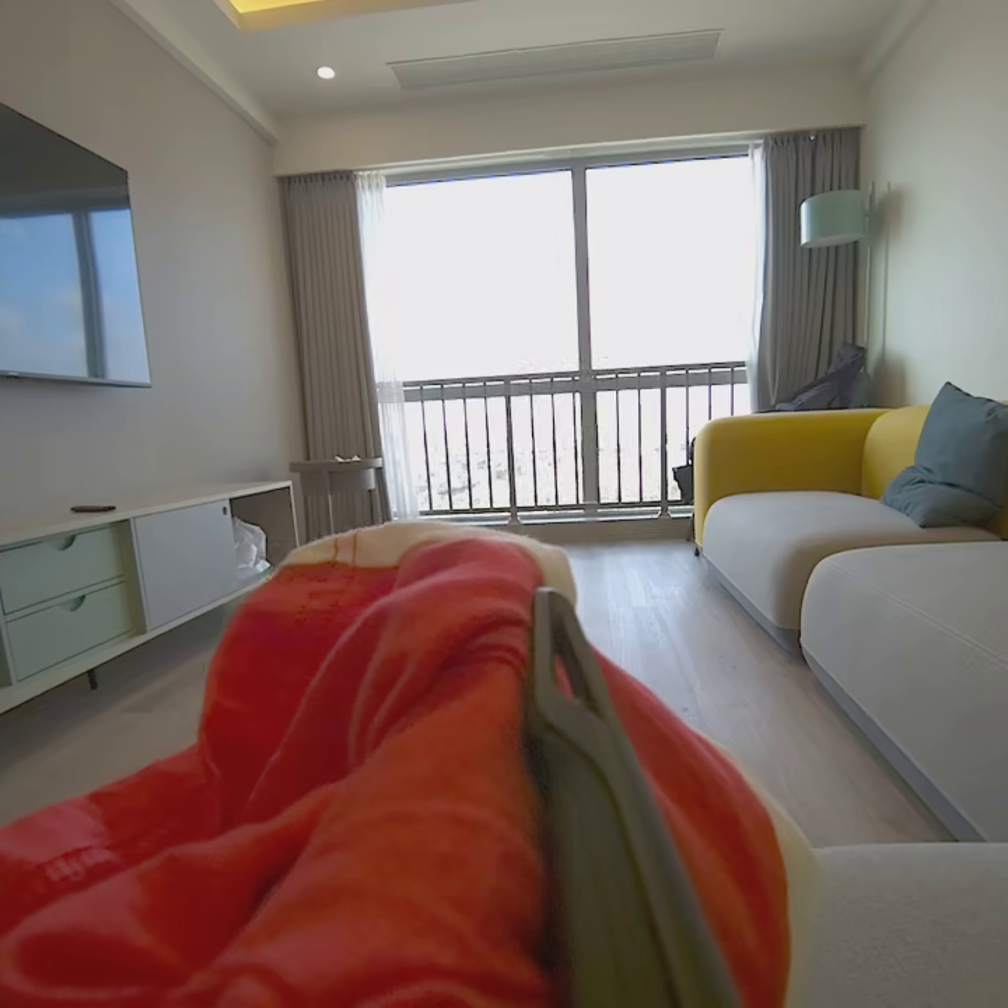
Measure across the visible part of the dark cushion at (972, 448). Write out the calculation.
Real span: about 33.8 cm
Opposite edges: (930, 527), (998, 402)
Apparent span = sqrt((998 - 930)^2 + (527 - 402)^2) = 142 px
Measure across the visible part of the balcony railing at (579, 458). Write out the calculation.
Real span: about 77.9 cm
Opposite edges: (575, 373), (583, 513)
Apparent span = sqrt((583 - 575)^2 + (513 - 373)^2) = 140 px
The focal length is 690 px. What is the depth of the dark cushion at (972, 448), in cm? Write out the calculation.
Distance = focal length * real span / apparent span = 690 * 33.8 / 142 = 164.2 cm
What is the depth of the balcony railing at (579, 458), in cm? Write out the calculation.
Distance = focal length * real span / apparent span = 690 * 77.9 / 140 = 383.9 cm
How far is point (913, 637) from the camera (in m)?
1.10
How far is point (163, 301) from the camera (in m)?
2.60
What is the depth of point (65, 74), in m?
2.20
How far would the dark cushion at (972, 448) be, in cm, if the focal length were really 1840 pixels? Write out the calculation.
Distance = focal length * real span / apparent span = 1840 * 33.8 / 142 = 438.0 cm
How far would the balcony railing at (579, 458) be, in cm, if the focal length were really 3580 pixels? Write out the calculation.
Distance = focal length * real span / apparent span = 3580 * 77.9 / 140 = 1992.0 cm
